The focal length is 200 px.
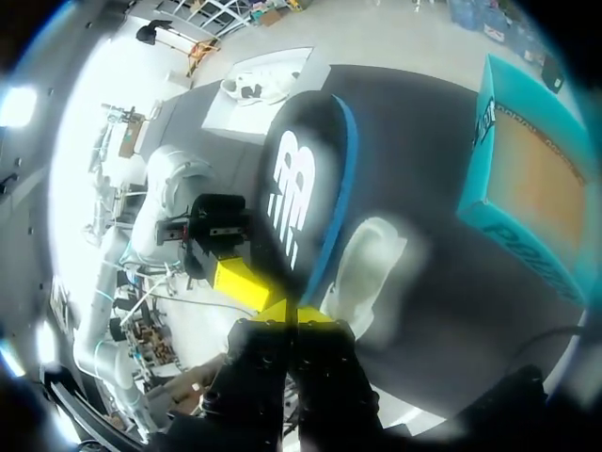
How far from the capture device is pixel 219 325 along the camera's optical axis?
1.891 metres

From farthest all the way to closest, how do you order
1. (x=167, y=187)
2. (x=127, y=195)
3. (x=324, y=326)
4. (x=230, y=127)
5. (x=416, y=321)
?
(x=127, y=195) > (x=230, y=127) > (x=416, y=321) > (x=167, y=187) > (x=324, y=326)

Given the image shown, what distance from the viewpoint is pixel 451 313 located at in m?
0.260

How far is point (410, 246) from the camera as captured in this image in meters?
0.321

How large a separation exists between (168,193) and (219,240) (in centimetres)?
12.5

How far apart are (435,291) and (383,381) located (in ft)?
0.793

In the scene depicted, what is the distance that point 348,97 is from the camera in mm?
394

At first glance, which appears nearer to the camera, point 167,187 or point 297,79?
point 167,187

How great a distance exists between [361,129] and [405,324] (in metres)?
0.416

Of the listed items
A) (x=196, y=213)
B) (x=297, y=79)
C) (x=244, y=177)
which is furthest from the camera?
(x=244, y=177)

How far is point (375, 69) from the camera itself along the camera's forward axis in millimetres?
349

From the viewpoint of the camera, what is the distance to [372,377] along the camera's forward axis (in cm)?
33.2

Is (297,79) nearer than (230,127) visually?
Yes

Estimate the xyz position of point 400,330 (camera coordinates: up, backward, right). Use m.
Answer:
(-0.204, -0.317, 0.210)

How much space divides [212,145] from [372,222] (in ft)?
2.340

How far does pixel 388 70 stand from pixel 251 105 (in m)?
0.459

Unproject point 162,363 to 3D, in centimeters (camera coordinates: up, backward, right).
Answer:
(-294.2, -285.0, -289.6)

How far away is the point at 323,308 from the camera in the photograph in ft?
1.277

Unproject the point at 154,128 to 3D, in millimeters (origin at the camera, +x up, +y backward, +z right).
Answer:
(1045, -1502, -1468)

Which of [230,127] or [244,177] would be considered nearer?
[244,177]

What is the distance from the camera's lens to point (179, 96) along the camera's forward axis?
115.3cm

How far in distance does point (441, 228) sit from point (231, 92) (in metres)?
0.705

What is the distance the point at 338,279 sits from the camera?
30.1cm
